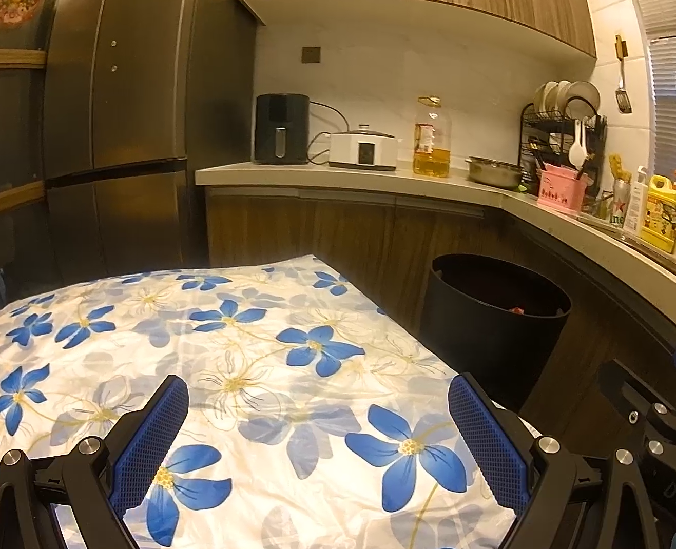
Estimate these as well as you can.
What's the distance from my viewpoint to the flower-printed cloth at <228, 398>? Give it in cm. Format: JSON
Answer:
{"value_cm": 26.9}
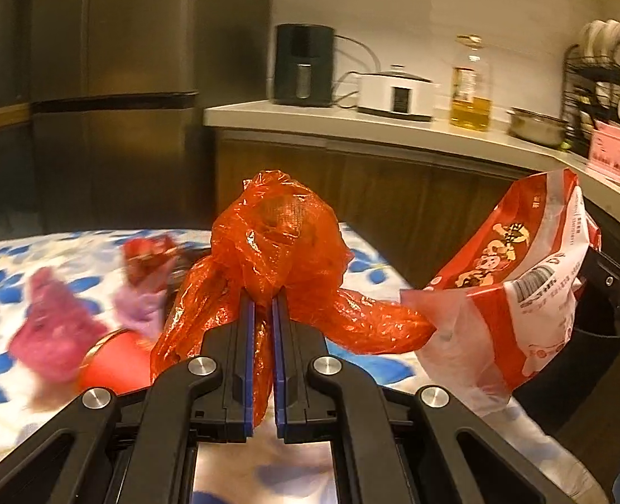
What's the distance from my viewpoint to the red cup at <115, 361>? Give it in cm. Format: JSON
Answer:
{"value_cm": 20.0}
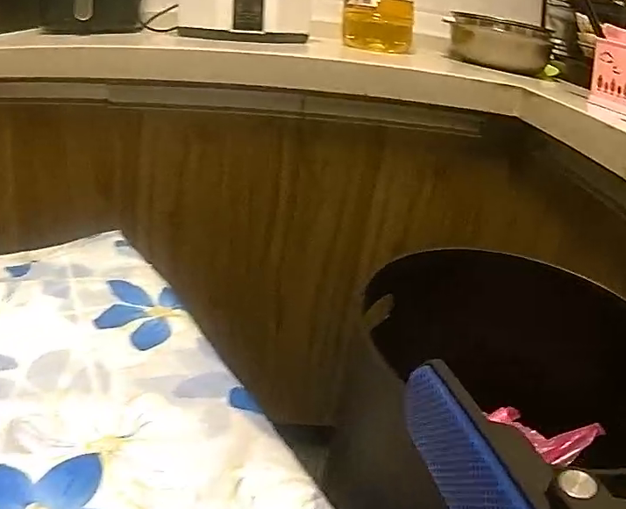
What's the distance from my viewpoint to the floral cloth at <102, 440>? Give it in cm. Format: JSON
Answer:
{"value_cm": 27.3}
